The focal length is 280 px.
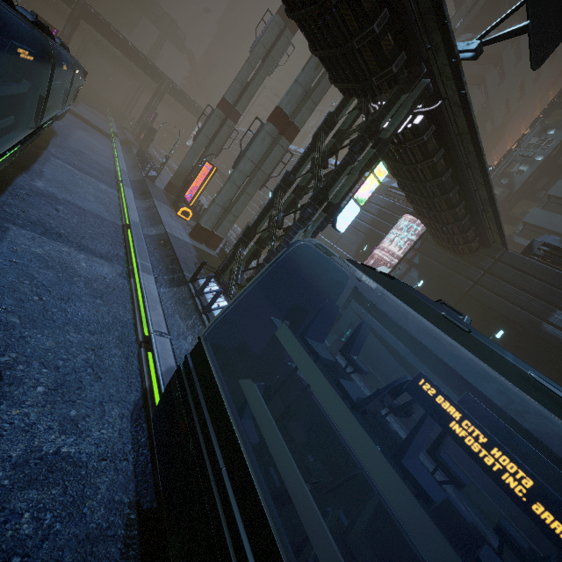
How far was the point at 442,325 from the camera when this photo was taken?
143 inches

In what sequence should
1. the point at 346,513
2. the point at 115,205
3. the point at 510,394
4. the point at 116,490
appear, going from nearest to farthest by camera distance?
the point at 346,513 → the point at 116,490 → the point at 510,394 → the point at 115,205

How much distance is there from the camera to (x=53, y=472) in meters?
4.98

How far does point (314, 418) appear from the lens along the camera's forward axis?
5984 millimetres

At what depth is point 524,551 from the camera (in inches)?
119

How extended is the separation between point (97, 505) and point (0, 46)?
31.7 feet

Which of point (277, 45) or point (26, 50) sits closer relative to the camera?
point (26, 50)

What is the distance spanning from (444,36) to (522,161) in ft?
96.6

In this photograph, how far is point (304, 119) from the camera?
18.6m

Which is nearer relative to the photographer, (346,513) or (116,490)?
(346,513)

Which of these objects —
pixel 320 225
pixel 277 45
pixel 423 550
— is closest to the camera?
pixel 423 550

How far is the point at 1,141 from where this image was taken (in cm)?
706

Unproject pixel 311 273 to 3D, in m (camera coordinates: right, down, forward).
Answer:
(0.61, -0.15, 5.63)

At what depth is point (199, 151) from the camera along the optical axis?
1045 inches

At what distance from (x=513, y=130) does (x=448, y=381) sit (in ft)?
161

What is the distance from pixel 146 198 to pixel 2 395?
65.3ft

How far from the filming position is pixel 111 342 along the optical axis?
842 cm

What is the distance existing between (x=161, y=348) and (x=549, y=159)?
129 feet

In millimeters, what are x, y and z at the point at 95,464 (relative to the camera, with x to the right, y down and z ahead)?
(-3633, 3598, 5496)

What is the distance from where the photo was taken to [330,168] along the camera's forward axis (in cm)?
3300

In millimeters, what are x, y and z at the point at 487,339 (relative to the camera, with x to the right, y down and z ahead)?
(2458, 694, 3340)

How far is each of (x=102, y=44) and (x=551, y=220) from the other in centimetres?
9502

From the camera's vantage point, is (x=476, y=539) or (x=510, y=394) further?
(x=510, y=394)
